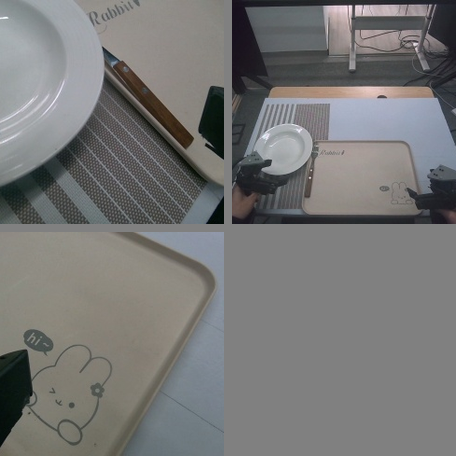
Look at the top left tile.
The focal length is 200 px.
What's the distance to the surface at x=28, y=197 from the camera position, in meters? Approximately 0.13 m
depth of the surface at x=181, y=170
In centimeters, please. Approximately 18 cm
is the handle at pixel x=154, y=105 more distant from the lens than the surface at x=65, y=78 Yep
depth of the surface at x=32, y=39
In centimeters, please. Approximately 19 cm
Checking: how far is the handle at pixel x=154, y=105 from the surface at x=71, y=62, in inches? Approximately 3 in
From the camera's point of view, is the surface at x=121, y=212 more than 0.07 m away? Yep
